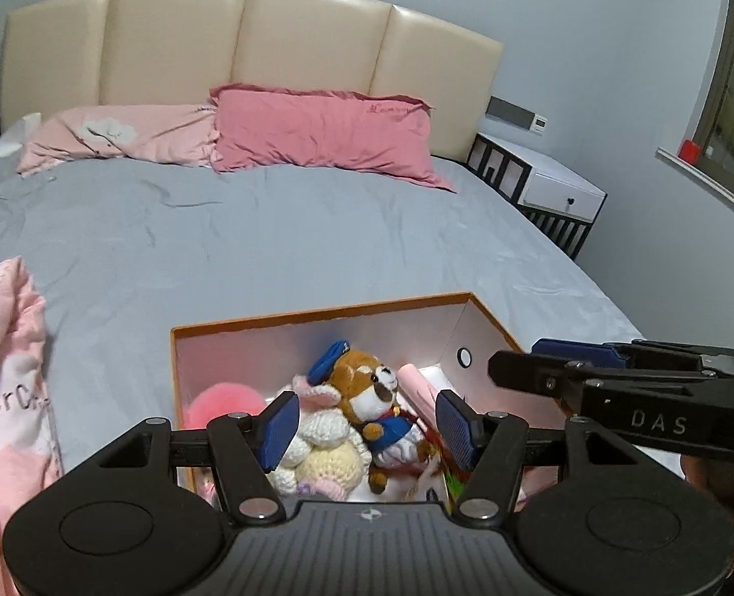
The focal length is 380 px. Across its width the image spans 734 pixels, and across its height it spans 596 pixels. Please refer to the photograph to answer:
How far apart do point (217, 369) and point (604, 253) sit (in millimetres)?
1644

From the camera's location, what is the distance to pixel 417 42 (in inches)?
42.57

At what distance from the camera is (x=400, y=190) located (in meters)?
0.97

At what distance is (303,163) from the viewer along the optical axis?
3.139 ft

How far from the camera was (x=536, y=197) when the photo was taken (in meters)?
1.22

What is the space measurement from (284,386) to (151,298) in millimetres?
244

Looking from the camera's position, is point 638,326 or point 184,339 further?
point 638,326

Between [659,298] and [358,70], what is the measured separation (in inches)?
56.68

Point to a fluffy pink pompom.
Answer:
(217, 406)

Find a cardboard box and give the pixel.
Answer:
[318,316]

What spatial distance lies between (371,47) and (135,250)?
1.03m

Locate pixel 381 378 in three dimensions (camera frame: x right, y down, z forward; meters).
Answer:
(0.012, 0.067, 0.311)

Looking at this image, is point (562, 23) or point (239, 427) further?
point (562, 23)

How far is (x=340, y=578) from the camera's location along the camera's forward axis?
4.3cm

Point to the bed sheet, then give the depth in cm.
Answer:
(268,245), 61.0 cm

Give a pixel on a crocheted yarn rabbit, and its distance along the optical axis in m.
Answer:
[326, 444], 0.266 m

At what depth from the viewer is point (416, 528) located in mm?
54

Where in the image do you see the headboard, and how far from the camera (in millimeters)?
(248,39), 950 millimeters

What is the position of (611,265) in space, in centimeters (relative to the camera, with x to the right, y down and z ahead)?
(106.7, -15.1, 138.4)

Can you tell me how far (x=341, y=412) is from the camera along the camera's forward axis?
295 mm

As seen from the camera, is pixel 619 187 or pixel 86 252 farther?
pixel 619 187

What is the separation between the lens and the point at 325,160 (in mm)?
991
